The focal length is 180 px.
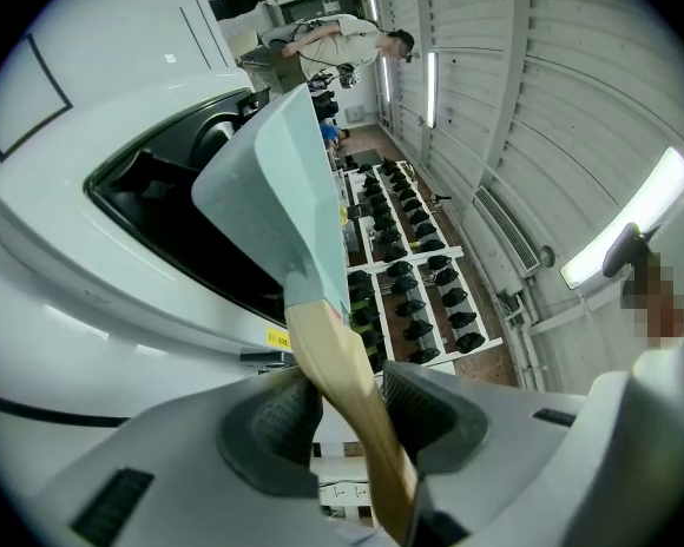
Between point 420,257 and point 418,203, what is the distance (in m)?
0.815

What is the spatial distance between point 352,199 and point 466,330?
2.286 metres

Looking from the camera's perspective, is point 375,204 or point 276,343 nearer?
point 276,343

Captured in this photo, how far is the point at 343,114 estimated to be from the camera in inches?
163.16

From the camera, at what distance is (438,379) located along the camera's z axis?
63mm

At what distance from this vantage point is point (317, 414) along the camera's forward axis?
0.274ft

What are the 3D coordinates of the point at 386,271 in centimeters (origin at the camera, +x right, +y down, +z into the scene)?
(45.1, -1.9, 177.8)

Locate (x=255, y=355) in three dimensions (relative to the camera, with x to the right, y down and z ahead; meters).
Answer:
(-0.087, 0.081, 0.159)

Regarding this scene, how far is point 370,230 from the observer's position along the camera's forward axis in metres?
2.140

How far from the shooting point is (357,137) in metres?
4.405

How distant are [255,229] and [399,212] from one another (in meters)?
2.368

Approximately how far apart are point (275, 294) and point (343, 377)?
110mm

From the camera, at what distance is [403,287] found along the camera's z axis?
1.606 m

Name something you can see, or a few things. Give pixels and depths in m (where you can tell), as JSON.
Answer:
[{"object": "pan", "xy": [281, 196]}, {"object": "wooden handle", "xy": [339, 384], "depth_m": 0.072}]

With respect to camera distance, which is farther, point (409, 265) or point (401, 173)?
point (401, 173)

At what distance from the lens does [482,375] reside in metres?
1.545

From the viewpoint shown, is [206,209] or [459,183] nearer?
[206,209]

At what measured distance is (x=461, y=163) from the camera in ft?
7.774
